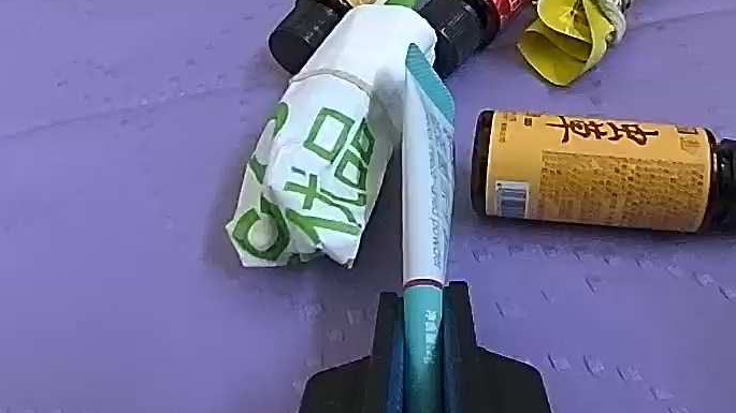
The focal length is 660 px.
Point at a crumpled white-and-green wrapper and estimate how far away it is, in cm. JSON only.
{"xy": [311, 180], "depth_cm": 13.0}
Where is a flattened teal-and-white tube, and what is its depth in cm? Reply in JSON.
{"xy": [426, 202], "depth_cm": 12.9}
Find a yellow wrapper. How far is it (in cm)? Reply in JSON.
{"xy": [590, 3], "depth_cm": 18.5}
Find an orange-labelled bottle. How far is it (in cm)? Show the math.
Pixel: (590, 172)
Opposite edges: (626, 230), (636, 122)
Apparent span = √((636 - 626)² + (230 - 122)²) = 108 px
Real span ≈ 2.3 cm
Distance = focal length · real span / apparent span = 660 · 2.3 / 108 = 14.1 cm
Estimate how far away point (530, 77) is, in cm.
18.4
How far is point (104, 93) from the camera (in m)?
0.202
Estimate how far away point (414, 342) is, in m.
0.109
